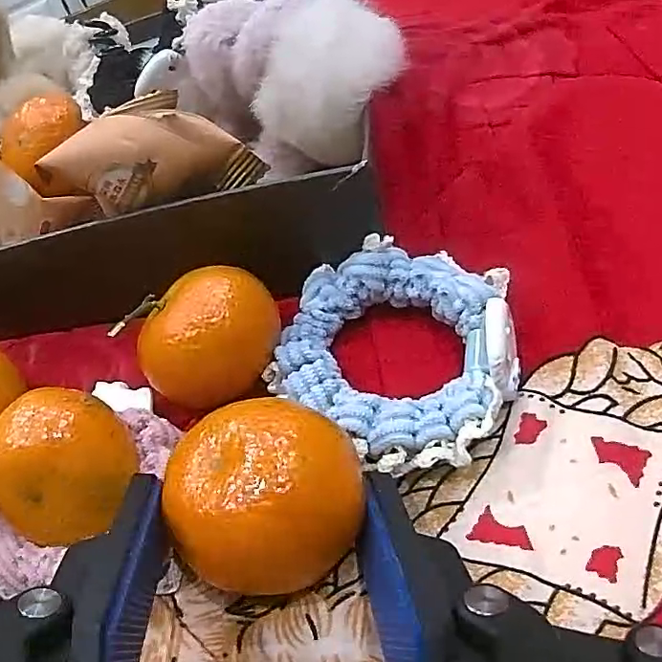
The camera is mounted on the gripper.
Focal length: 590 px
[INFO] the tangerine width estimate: 1.5 inches.
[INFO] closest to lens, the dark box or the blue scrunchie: The blue scrunchie.
